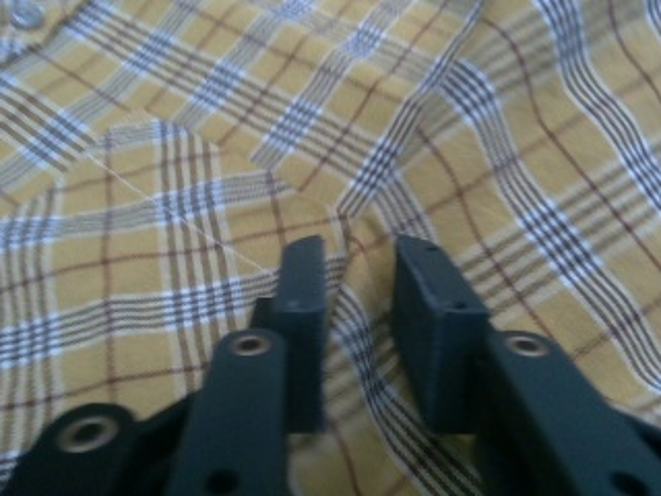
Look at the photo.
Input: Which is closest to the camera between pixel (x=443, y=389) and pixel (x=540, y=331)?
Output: Pixel (x=443, y=389).
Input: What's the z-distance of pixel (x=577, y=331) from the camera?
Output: 0.110 meters.
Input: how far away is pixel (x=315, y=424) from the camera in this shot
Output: 0.076 meters.
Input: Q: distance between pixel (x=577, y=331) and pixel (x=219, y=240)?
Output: 0.094 meters.
